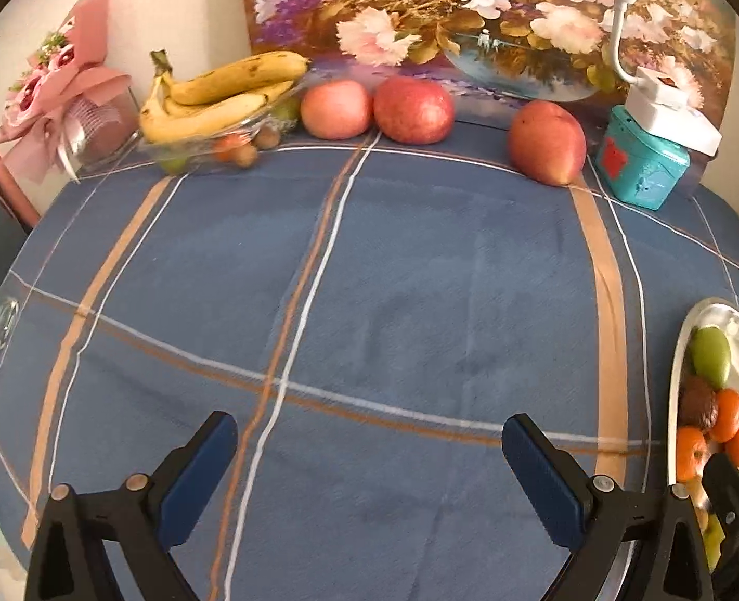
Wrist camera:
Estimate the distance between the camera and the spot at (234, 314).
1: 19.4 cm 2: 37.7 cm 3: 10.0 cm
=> 1
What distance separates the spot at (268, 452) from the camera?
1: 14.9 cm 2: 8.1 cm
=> 1
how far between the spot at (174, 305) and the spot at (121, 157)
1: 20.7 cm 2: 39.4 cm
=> 2
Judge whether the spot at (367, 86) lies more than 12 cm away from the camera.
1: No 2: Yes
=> 2
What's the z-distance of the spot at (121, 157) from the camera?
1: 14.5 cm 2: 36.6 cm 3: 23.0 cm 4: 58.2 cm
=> 2
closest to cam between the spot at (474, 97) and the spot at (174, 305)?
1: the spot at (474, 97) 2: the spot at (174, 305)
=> 2
